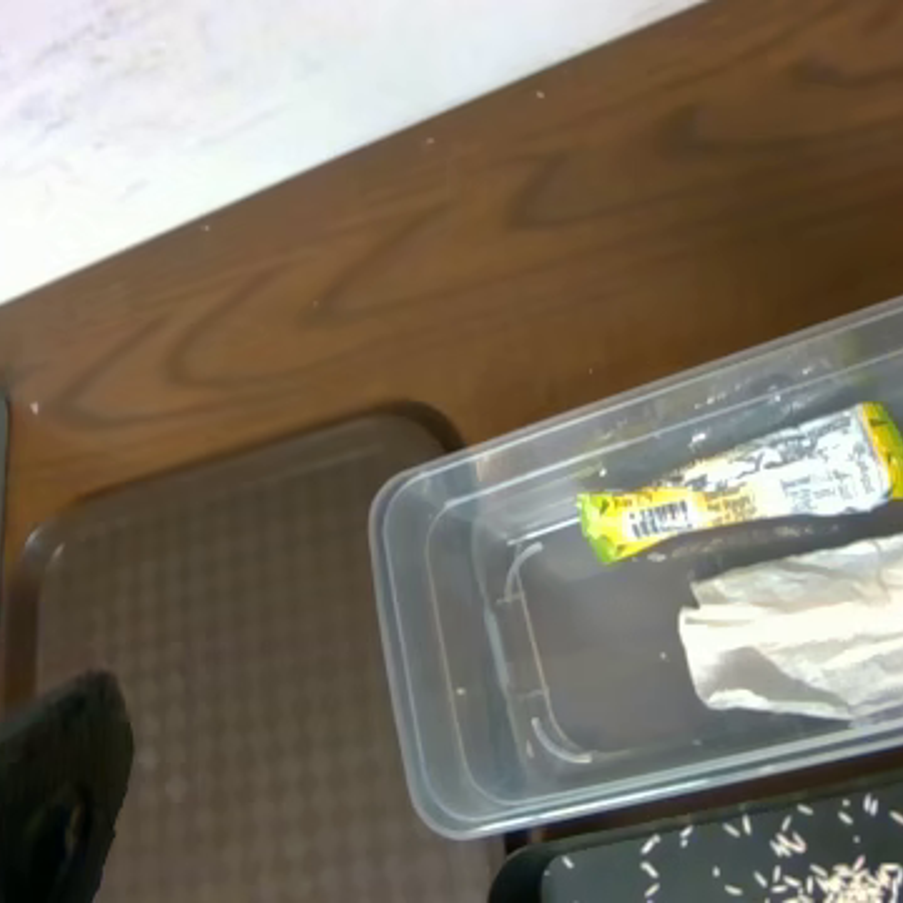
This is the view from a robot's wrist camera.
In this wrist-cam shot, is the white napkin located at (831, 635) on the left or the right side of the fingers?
Right.
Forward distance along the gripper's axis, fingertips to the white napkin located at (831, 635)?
Approximately 0.189 meters.
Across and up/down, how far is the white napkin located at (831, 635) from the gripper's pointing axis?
0.122 meters right, then 0.129 meters down.
